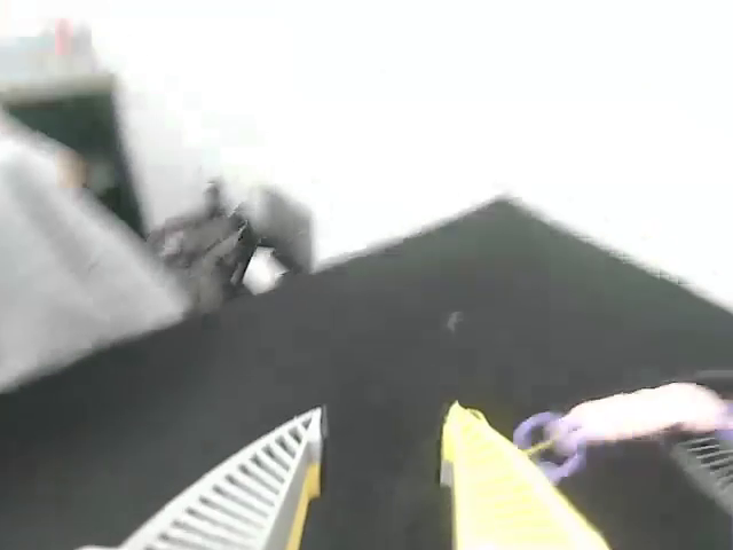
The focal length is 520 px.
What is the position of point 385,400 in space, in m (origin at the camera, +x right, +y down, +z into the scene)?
(0.028, 0.119, 0.470)

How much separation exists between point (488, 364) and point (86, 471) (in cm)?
36.0

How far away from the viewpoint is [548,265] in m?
0.613

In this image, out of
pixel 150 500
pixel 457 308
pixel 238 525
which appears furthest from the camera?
pixel 457 308

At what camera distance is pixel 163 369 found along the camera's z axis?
48.8 cm

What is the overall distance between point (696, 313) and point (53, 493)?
0.636 meters

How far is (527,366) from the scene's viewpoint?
504 millimetres

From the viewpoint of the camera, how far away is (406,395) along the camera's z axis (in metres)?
0.474

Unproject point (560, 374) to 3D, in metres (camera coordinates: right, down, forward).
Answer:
(0.197, 0.100, 0.499)

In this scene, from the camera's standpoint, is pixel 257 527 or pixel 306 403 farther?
pixel 306 403

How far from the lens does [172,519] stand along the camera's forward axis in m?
0.080

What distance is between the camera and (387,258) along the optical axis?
0.610 m

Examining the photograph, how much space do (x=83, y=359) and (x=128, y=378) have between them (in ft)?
0.176

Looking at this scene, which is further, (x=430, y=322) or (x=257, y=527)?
(x=430, y=322)

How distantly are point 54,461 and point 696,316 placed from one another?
633 millimetres

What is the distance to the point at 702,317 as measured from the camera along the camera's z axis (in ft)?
1.834

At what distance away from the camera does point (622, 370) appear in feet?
1.654
